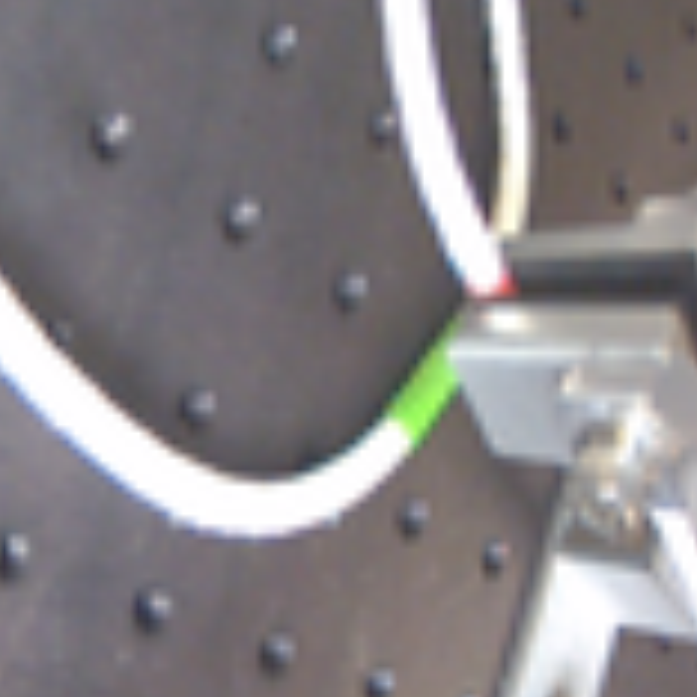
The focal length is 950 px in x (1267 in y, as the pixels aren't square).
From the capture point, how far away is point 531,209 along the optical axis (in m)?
0.203

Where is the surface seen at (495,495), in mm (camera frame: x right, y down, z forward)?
(30, 23, 193)

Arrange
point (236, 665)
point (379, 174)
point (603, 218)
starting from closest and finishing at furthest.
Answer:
1. point (236, 665)
2. point (379, 174)
3. point (603, 218)

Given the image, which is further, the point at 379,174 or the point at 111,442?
the point at 379,174

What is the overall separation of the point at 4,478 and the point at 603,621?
14.2 centimetres

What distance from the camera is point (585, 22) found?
0.217 metres

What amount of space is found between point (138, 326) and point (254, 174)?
0.095 feet

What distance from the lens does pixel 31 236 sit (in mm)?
131

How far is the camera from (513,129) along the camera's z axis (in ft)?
0.636

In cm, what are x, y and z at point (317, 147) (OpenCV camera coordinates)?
(-0.5, -2.6, 16.5)

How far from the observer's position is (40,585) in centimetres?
13.1

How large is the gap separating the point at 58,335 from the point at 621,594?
0.427ft

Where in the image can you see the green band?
[424,406]

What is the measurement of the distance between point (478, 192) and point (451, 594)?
0.061 metres

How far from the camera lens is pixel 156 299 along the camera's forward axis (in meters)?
0.144

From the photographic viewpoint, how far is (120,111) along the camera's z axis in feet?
0.462

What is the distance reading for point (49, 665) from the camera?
131 millimetres

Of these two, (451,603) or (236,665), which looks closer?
(236,665)
